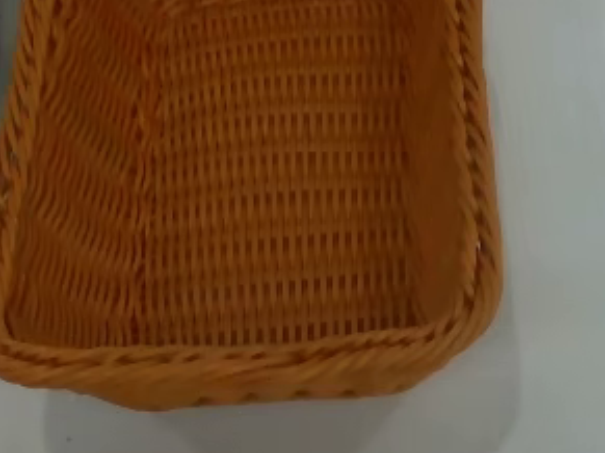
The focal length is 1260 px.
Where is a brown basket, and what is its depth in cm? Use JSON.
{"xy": [238, 183], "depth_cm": 59.3}
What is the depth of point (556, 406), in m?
0.518
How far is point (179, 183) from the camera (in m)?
0.596
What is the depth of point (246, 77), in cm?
62.9
